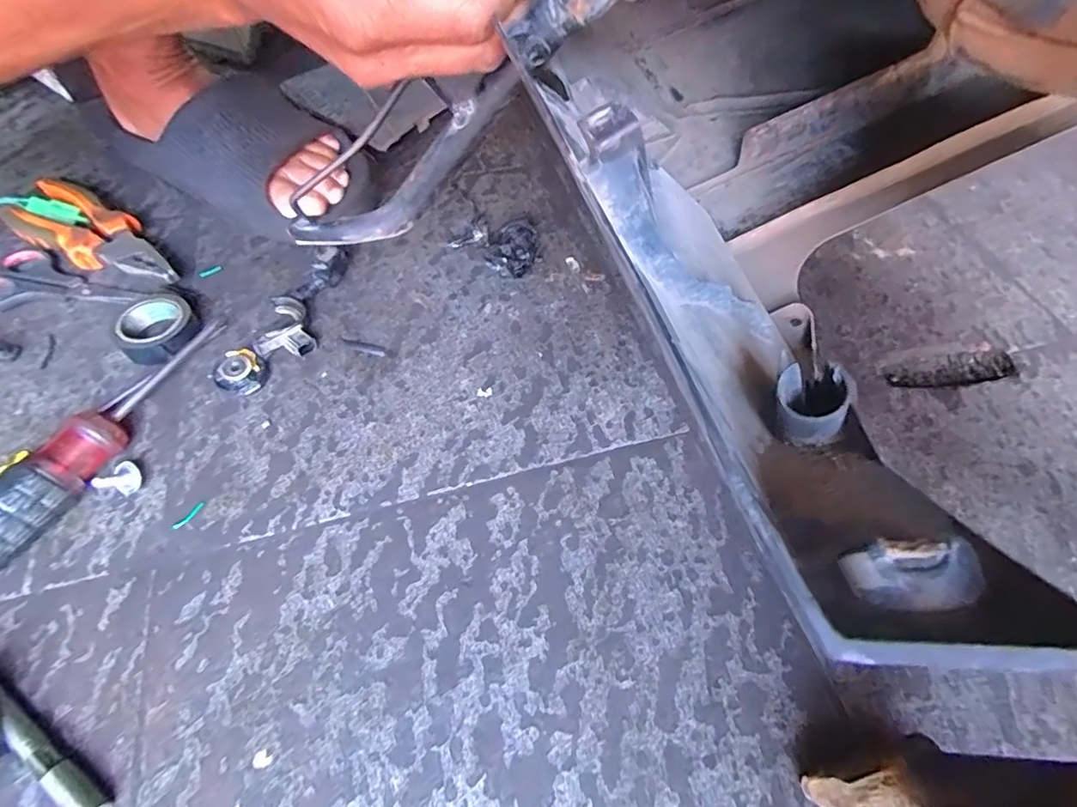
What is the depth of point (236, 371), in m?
0.329
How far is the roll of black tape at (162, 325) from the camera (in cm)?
35.7
